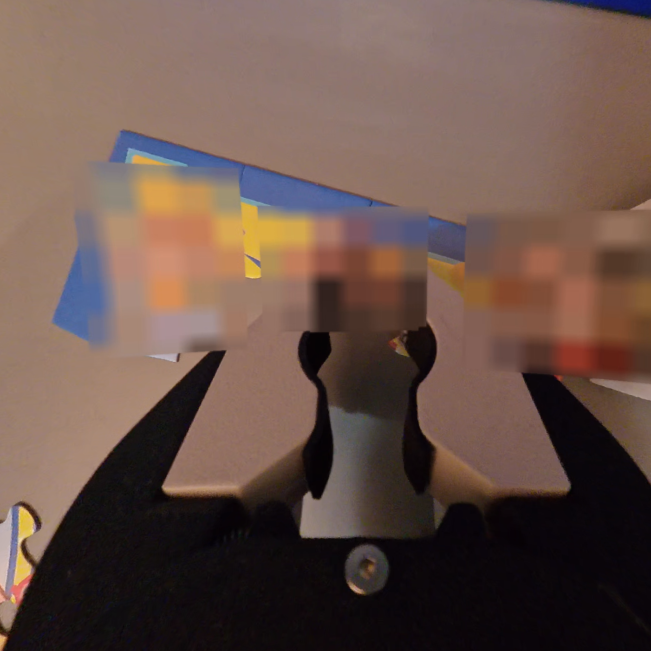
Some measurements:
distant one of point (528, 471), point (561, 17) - point (561, 17)
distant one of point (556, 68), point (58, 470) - point (58, 470)
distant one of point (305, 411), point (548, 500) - point (305, 411)
